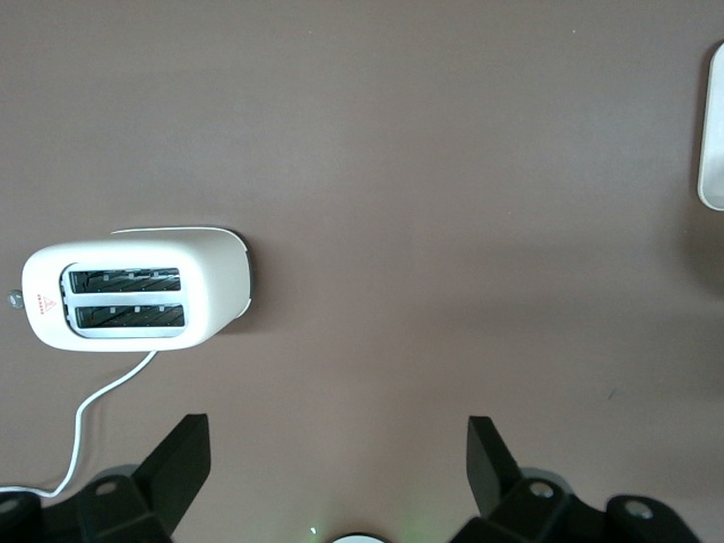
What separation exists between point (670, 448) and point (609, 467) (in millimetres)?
96

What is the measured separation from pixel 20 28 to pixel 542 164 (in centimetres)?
73.8

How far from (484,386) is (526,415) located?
0.268 ft

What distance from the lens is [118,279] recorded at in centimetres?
55.7

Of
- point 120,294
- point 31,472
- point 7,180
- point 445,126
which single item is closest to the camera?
point 120,294

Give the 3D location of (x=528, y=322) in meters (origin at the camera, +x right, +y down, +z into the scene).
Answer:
(0.240, 0.069, 0.644)

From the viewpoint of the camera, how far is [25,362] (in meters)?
0.690

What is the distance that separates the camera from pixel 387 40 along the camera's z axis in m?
0.580

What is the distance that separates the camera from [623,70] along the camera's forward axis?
57.5cm

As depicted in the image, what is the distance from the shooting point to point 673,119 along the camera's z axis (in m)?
0.583

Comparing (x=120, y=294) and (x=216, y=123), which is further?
(x=216, y=123)

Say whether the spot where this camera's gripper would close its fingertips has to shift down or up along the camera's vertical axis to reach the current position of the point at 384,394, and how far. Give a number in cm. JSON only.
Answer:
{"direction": "down", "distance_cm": 11.9}

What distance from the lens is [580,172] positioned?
1.972ft

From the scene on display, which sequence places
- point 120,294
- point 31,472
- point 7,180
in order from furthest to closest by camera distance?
1. point 31,472
2. point 7,180
3. point 120,294

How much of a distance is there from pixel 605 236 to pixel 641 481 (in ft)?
1.299

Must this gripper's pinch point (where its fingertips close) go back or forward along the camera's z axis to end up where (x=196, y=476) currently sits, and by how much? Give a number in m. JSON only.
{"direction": "back", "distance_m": 0.026}

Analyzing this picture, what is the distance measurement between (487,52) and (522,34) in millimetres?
50

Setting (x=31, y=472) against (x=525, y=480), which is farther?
(x=31, y=472)

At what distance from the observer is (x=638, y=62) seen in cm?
57.2

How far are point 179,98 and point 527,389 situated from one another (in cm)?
65.9

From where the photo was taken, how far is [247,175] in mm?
622

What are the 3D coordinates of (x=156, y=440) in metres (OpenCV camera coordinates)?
(-0.339, 0.267, 0.707)

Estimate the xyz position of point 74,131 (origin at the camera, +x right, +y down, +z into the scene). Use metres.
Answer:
(-0.416, -0.207, 0.620)

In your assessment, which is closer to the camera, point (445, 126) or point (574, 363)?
point (445, 126)

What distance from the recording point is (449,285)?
639 mm

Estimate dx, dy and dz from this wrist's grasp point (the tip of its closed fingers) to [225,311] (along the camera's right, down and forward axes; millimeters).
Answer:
(-166, -18, 387)

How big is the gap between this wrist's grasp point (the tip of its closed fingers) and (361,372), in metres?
0.513
